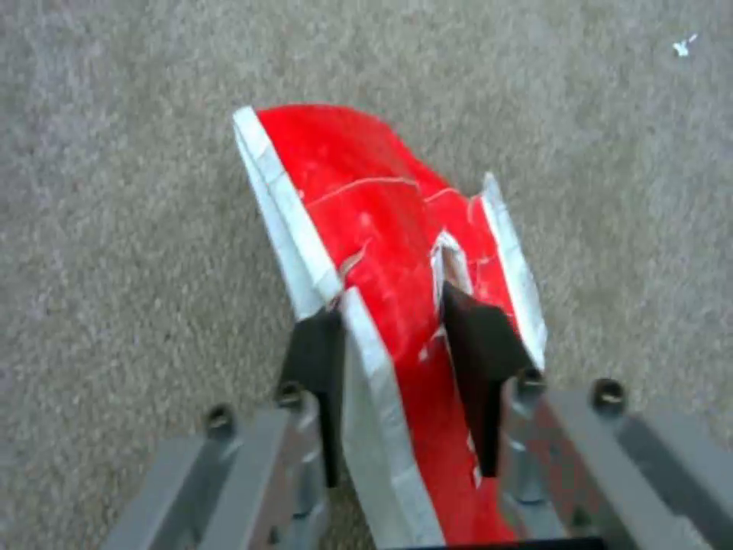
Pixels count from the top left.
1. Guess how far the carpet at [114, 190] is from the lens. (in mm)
136 mm.
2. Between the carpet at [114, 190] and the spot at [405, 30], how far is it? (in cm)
13.8 cm.
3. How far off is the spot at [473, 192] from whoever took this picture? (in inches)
6.8 in.
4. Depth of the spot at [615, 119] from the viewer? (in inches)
8.2 in.
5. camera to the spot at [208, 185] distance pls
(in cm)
14.4 cm.
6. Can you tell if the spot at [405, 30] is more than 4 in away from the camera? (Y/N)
Y.
